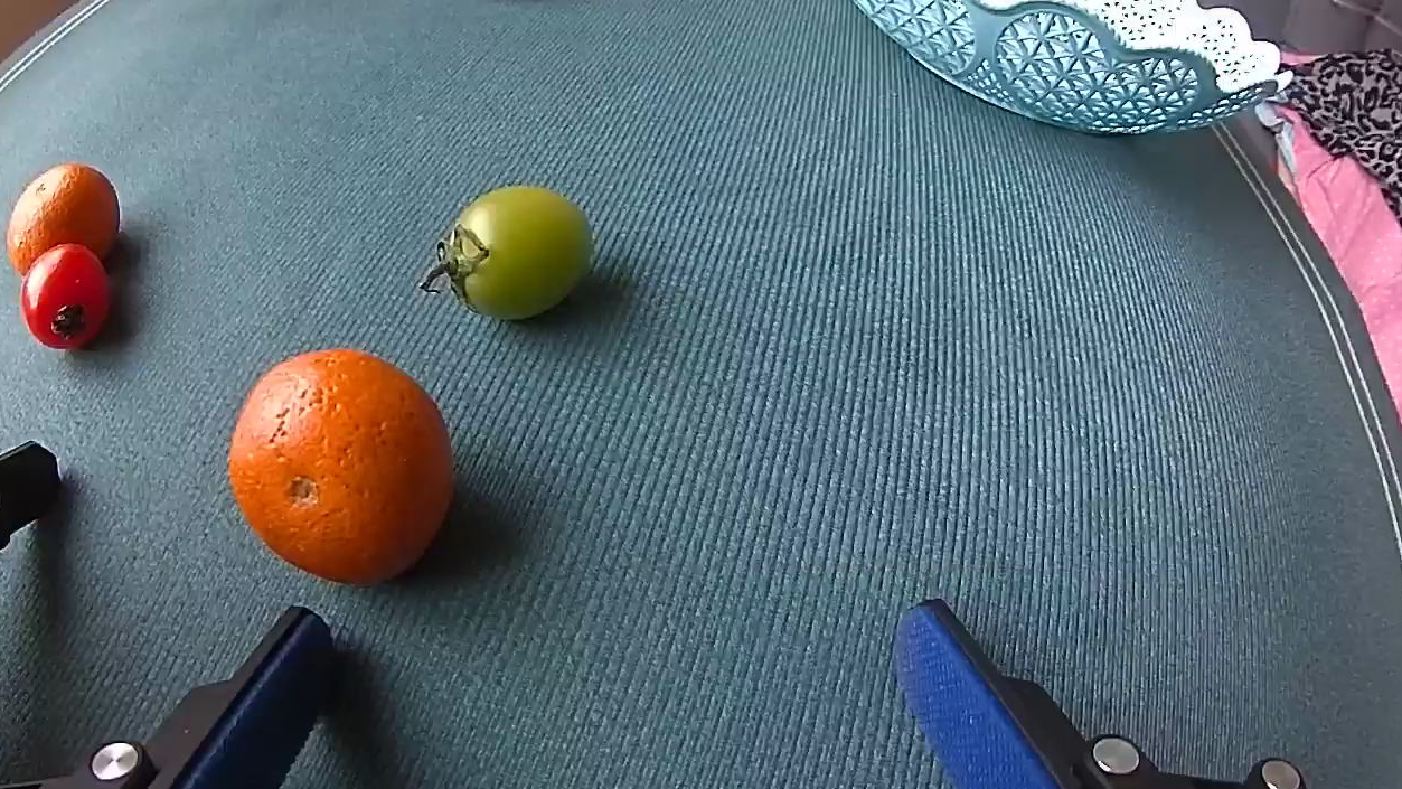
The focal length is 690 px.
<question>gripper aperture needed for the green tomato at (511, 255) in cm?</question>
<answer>2.8 cm.</answer>
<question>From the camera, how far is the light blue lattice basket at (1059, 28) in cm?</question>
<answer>13.2 cm.</answer>
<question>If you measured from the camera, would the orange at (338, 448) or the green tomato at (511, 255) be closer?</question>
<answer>The orange.</answer>
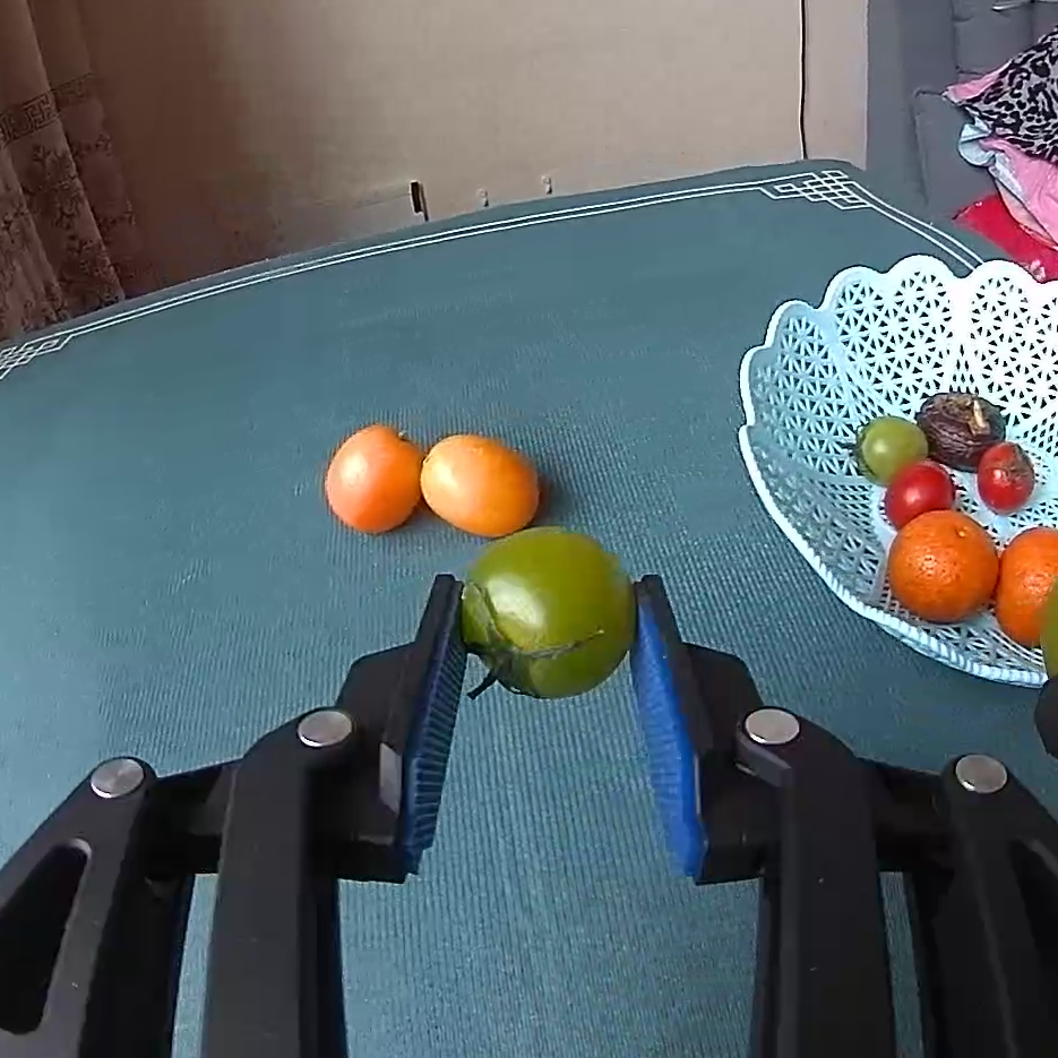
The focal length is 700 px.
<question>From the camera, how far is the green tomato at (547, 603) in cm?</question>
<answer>10.6 cm.</answer>
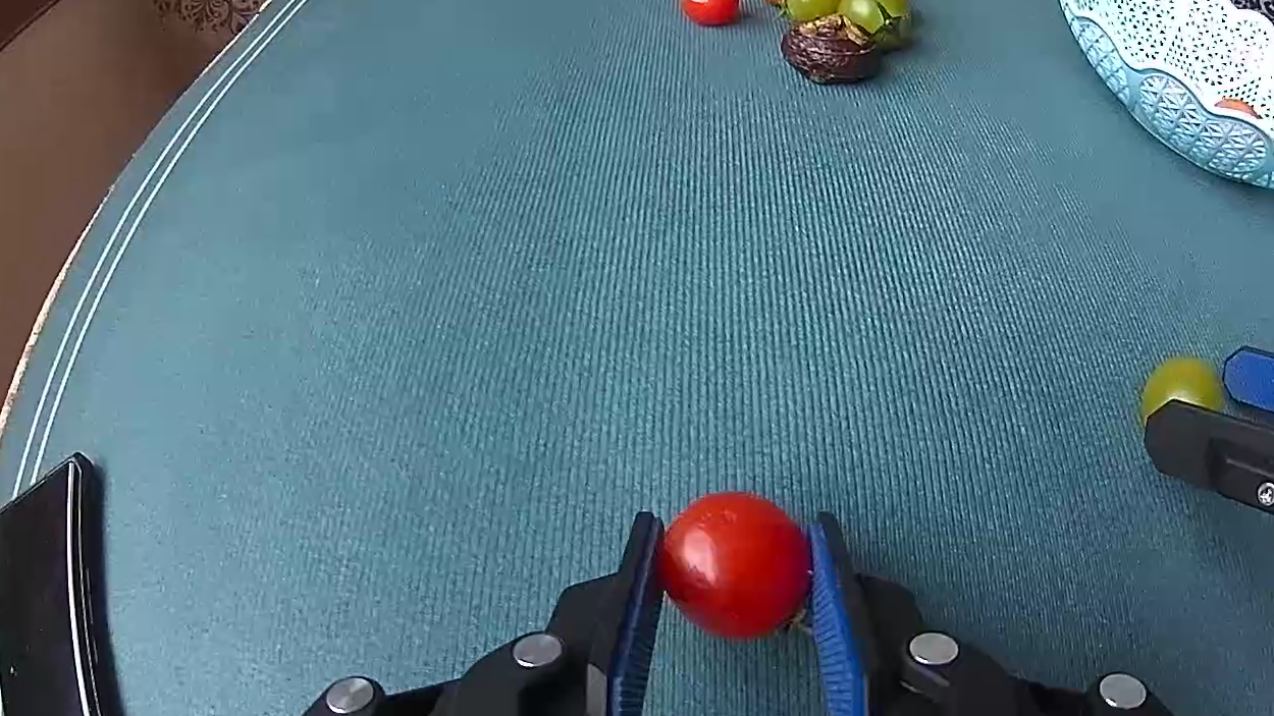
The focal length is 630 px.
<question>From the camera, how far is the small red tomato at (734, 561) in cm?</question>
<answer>10.6 cm.</answer>
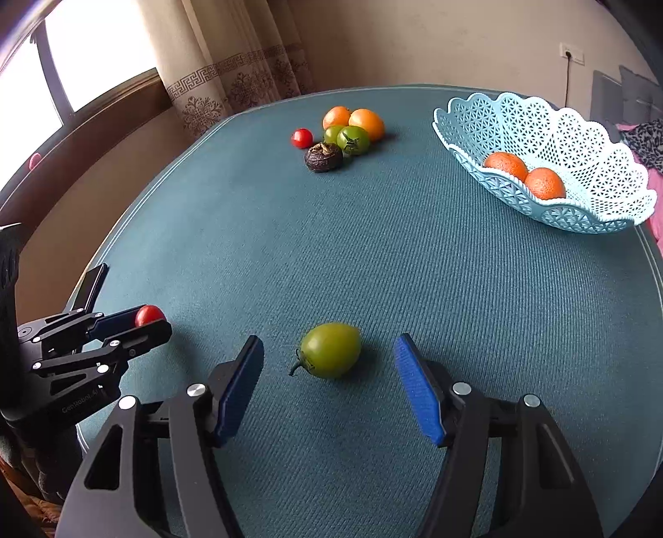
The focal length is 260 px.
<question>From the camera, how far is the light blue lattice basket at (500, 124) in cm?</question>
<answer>19.5 cm.</answer>
